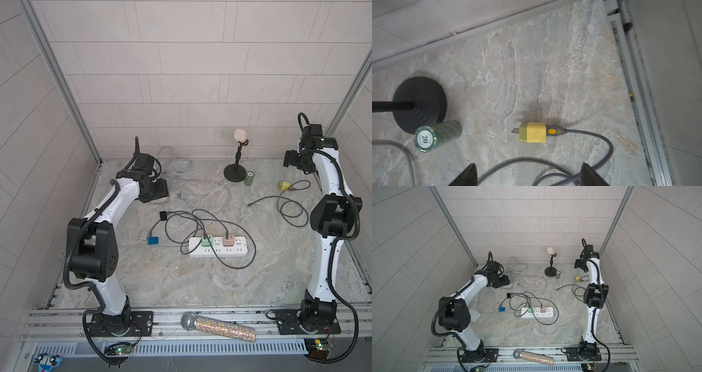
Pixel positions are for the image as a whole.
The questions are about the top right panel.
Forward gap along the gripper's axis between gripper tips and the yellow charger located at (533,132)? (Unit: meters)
Roughly 0.099 meters

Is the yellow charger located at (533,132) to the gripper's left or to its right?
Right

